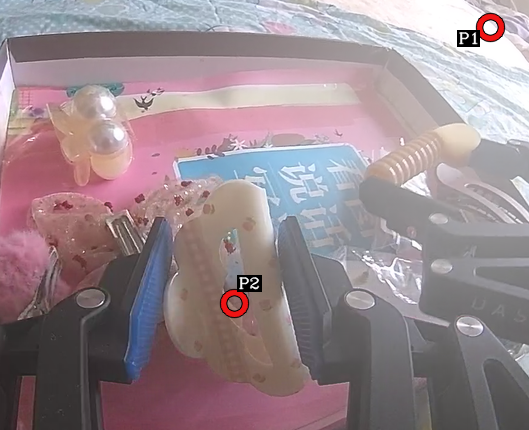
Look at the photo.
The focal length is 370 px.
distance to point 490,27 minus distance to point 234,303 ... 52.9 centimeters
